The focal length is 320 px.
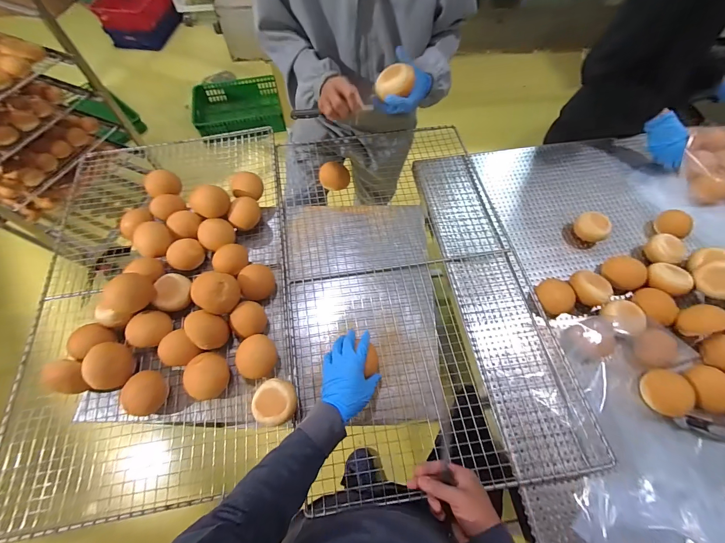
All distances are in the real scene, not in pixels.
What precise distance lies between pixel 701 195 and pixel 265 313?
109.6 cm

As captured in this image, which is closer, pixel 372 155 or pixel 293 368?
pixel 293 368

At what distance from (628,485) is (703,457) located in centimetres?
15.5

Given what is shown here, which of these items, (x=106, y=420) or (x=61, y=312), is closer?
(x=106, y=420)

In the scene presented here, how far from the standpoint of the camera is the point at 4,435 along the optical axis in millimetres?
565

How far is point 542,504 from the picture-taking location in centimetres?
52.6

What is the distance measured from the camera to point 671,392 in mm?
583

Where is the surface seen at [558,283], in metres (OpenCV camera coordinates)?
(0.431, 0.025, 0.695)

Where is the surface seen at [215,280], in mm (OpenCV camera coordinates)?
(-280, 16, 604)

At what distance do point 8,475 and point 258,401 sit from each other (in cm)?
44.3

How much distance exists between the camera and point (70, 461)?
55.9cm

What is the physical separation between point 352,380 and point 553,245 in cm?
59.8

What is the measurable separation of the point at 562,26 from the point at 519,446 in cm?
185.5

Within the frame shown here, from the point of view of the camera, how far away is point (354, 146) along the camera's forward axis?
0.952 metres

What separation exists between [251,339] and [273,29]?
0.687 meters

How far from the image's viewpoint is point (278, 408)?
538 millimetres

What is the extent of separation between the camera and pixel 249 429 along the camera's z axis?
574 millimetres

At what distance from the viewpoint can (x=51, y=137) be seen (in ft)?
4.188

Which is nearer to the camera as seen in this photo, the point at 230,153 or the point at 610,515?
the point at 610,515

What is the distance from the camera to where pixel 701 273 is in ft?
2.226

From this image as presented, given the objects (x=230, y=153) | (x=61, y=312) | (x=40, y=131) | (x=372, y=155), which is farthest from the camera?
(x=40, y=131)

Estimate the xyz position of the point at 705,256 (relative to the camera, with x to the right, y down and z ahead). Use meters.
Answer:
(0.745, -0.033, 0.687)

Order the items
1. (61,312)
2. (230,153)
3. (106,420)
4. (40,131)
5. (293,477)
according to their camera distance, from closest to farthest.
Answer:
(293,477)
(106,420)
(61,312)
(230,153)
(40,131)
